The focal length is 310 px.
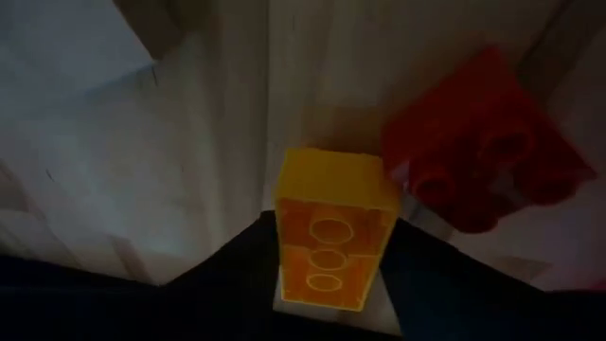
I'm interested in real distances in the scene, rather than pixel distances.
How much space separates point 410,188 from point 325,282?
0.049 meters

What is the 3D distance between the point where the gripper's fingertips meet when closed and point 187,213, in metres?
0.064

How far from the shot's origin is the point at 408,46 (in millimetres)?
69

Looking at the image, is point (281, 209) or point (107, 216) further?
point (107, 216)

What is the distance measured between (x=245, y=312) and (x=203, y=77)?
2.39 inches

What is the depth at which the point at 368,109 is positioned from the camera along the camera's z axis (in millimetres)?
82

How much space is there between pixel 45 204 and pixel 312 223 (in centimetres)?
14.1

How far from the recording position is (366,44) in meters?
0.071

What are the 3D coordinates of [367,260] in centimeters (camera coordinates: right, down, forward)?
(1.9, 2.6, 9.0)

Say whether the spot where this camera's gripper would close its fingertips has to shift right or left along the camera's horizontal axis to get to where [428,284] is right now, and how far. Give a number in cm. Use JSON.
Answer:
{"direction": "right", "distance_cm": 1.9}

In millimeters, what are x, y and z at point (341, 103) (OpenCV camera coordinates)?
(10, -19, 82)

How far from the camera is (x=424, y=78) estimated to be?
7.4 centimetres

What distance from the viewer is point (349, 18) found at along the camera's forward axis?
0.067 meters

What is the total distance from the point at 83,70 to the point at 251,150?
4.8 cm

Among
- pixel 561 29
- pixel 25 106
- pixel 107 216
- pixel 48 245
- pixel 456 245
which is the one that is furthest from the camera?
pixel 48 245

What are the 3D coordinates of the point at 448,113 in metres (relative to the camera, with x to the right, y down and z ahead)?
(0.030, -0.013, 0.065)

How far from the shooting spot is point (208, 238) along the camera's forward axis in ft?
0.467

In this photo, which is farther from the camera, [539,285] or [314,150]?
[539,285]

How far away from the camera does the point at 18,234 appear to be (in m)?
0.174

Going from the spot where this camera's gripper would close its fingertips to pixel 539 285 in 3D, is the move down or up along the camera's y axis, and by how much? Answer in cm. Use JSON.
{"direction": "down", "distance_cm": 2.8}

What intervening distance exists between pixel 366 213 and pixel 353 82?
0.033 meters

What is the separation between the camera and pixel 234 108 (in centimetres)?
8.9

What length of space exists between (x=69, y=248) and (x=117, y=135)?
11.7cm

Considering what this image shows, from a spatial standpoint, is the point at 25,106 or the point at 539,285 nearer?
the point at 25,106

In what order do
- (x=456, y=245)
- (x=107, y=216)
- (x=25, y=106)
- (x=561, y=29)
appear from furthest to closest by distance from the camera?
(x=107, y=216)
(x=456, y=245)
(x=25, y=106)
(x=561, y=29)

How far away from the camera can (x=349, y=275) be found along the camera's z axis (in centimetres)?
9.9

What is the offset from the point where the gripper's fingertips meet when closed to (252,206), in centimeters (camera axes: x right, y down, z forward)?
(-3.1, -0.6, 1.1)
